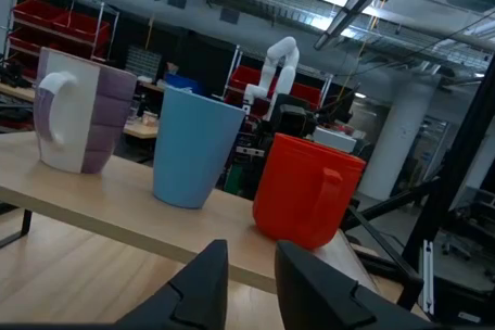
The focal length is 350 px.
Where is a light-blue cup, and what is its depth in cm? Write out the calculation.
Pixel: (200, 121)
Endpoints: (172, 204), (206, 98)
Span in the image = √((206 − 172)² + (204 − 98)²) = 111 px
Real span ≈ 10.3 cm
Depth = focal length × real span / span in the image = 350 × 10.3 / 111 = 32.5 cm
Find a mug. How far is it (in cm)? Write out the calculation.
Pixel: (85, 90)
Endpoints: (33, 103), (123, 126)
Span in the image = √((123 − 33)² + (126 − 103)²) = 93 px
Real span ≈ 8.2 cm
Depth = focal length × real span / span in the image = 350 × 8.2 / 93 = 30.9 cm
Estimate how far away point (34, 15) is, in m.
4.400
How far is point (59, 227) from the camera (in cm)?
53.0
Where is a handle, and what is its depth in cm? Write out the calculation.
Pixel: (58, 80)
Endpoints: (46, 139), (59, 71)
Span in the image = √((59 − 46)² + (139 − 71)²) = 69 px
Real span ≈ 6.0 cm
Depth = focal length × real span / span in the image = 350 × 6.0 / 69 = 30.4 cm
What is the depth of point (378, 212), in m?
0.771
